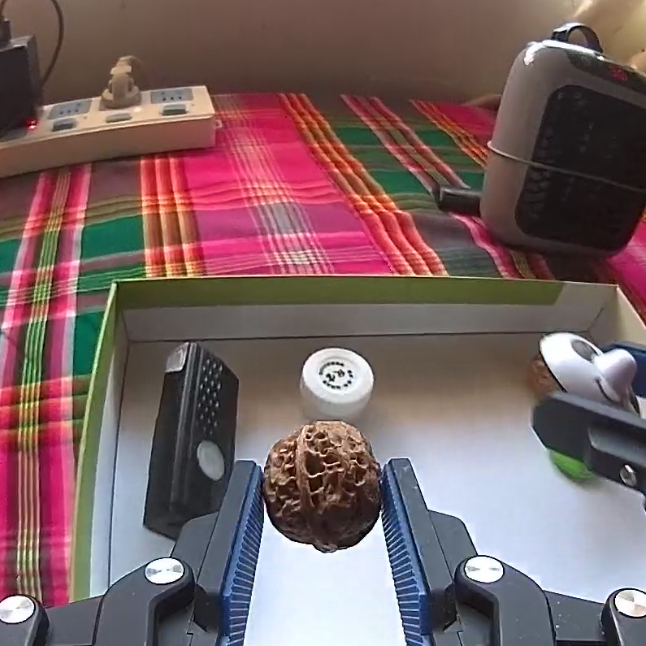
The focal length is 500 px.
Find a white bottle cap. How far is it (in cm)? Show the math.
Location: (337, 382)
Opposite edges: (300, 383), (373, 385)
Span in the image = √((373 − 300)² + (385 − 383)²) = 73 px
Real span ≈ 2.7 cm
Distance = focal length × real span / span in the image = 500 × 2.7 / 73 = 18.5 cm
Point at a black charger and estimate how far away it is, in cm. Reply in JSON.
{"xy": [12, 80], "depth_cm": 26.7}
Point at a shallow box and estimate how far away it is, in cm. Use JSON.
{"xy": [362, 315], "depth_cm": 21.3}
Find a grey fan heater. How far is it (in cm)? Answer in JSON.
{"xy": [581, 145], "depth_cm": 23.8}
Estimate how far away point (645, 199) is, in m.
0.258
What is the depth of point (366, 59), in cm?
47.2
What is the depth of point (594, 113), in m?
0.226
